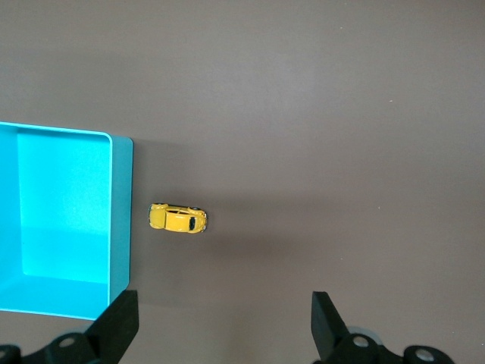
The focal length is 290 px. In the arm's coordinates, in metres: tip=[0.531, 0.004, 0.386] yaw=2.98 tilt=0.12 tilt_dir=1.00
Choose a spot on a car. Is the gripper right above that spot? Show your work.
Car: pixel (176, 218)
Going straight down, the gripper lands at: (249, 176)
Offset right in the picture: about -0.132 m
Offset up in the picture: about -0.070 m
Picture right, in the arm's axes = (cos(yaw), sin(yaw)) = (cos(2.98), sin(2.98)) = (-0.987, 0.161)
Picture up, in the arm's axes = (-sin(yaw), cos(yaw)) = (-0.161, -0.987)
Move = offset right * picture right + offset up * picture up = -0.132 * (-0.987, 0.161) + (-0.070) * (-0.161, -0.987) = (0.142, 0.048) m
New position = tip + move = (0.531, 0.004) + (0.142, 0.048) = (0.673, 0.052) m
Length of the move = sqrt(0.142^2 + 0.048^2) = 0.150 m
Lined up (within 0.02 m)? 0.150 >= 0.02, so no
